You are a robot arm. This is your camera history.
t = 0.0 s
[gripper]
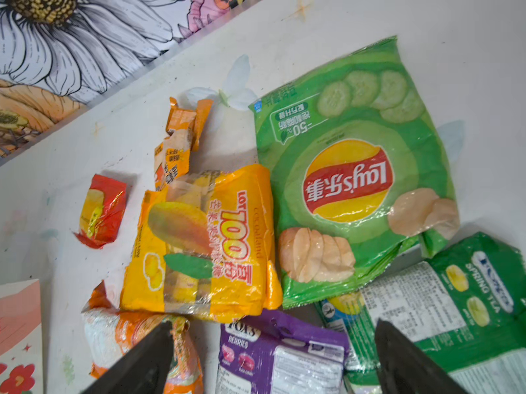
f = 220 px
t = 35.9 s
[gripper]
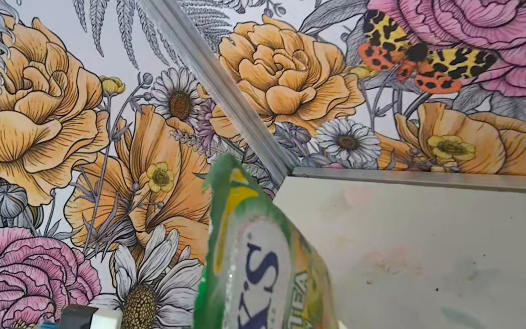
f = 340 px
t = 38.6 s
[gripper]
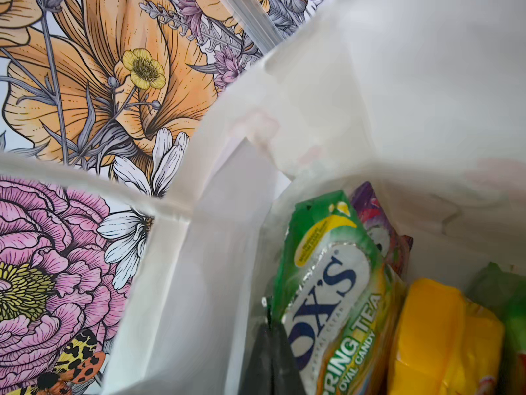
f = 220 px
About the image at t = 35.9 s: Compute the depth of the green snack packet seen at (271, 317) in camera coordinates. about 10.6 centimetres
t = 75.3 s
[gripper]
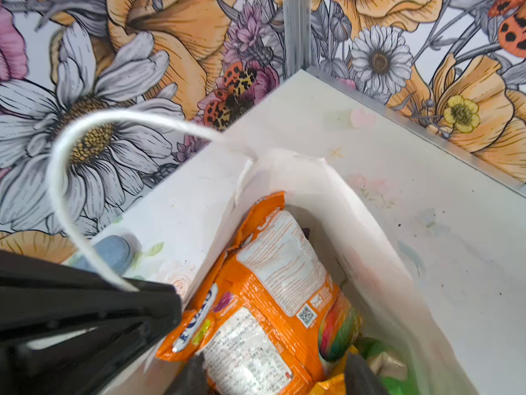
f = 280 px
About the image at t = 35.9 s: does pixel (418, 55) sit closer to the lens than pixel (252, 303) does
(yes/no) no
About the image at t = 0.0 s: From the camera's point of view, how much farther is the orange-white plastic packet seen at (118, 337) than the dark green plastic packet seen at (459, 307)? about 5.7 centimetres
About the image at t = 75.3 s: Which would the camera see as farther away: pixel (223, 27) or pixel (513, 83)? pixel (223, 27)
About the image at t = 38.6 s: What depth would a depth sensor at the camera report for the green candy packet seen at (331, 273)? about 11.1 centimetres
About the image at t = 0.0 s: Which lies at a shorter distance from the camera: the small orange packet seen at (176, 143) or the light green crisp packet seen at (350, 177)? the light green crisp packet
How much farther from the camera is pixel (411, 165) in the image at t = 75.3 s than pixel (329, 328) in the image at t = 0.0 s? 27.9 centimetres
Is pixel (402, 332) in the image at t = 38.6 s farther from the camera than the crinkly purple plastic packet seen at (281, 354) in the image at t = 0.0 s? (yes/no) no
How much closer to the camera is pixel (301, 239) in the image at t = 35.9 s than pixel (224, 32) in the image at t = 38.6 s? 35.0 centimetres
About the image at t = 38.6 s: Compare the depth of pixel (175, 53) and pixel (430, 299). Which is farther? pixel (175, 53)
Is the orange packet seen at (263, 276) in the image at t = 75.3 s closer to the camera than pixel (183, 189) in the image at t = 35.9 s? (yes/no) yes
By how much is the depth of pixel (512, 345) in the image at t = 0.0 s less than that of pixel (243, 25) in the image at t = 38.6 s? 36.3 centimetres
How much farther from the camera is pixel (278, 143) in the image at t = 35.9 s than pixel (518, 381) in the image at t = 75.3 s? 52.8 centimetres
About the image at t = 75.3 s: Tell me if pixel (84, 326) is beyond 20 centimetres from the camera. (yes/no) no
